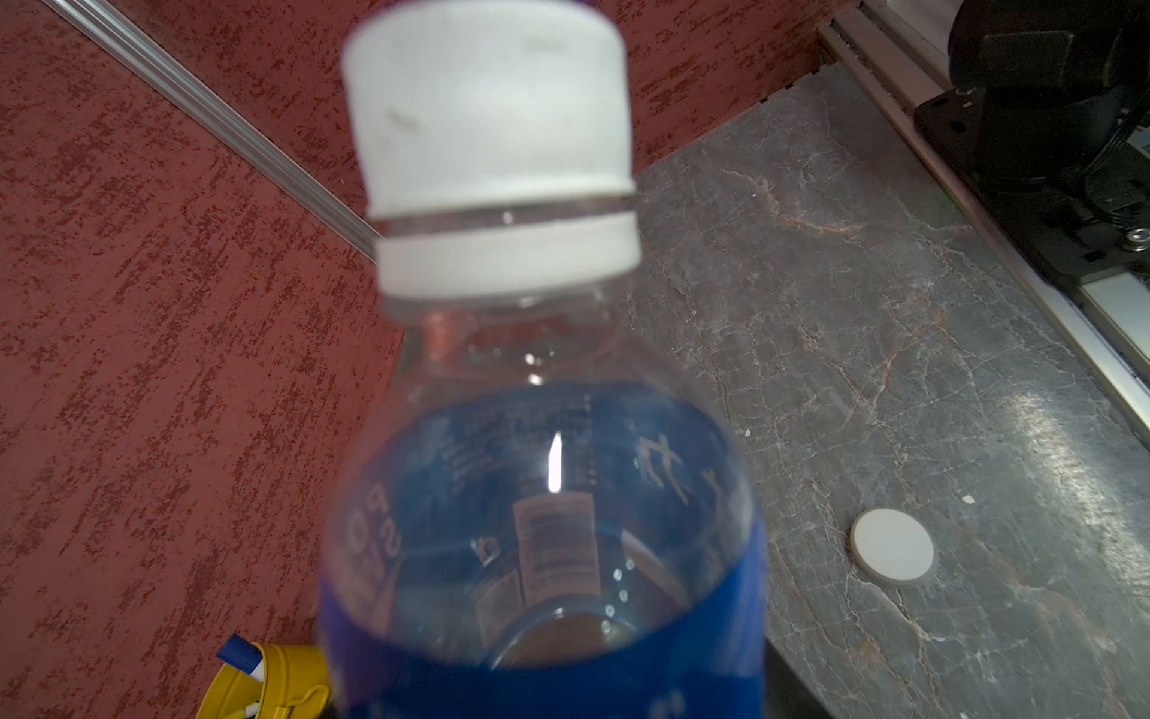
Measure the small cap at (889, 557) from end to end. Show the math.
Physical span ≈ 4.0 cm
Endpoints: (881, 582), (904, 513)
Span in the image = √((904 − 881)² + (582 − 513)²) = 73 px
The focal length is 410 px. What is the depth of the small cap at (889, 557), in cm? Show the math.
Distance = focal length × physical span ÷ span in the image = 410 × 4.0 ÷ 73 = 22.5 cm
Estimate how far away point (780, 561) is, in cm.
26.9
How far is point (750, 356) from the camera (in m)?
0.35
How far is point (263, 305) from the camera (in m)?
0.57
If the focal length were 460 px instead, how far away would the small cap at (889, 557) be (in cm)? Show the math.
Distance = focal length × physical span ÷ span in the image = 460 × 4.0 ÷ 73 = 25.2 cm
